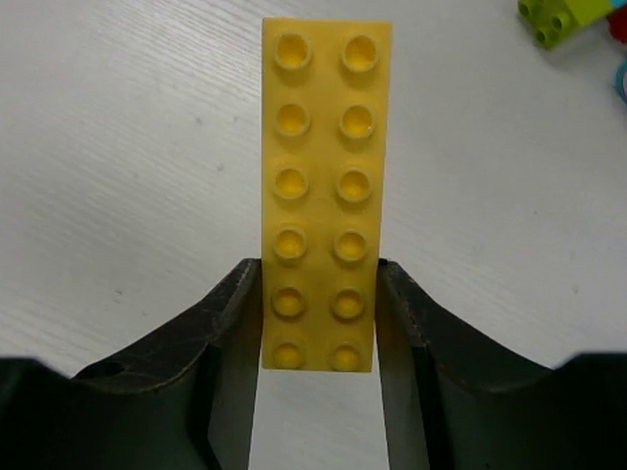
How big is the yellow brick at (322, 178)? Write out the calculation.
True span ≈ 9.1 cm
Edges: (317, 368), (327, 22)
Apparent span = sqrt((327 - 317)^2 + (368 - 22)^2) = 346 px
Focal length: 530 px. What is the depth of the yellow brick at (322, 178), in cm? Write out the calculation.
Distance = focal length * true span / apparent span = 530 * 9.1 / 346 = 13.9 cm
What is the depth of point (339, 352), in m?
0.14
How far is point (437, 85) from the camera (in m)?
0.26
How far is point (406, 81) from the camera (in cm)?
26.0
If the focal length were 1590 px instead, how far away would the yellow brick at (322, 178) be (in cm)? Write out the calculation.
Distance = focal length * true span / apparent span = 1590 * 9.1 / 346 = 41.8 cm
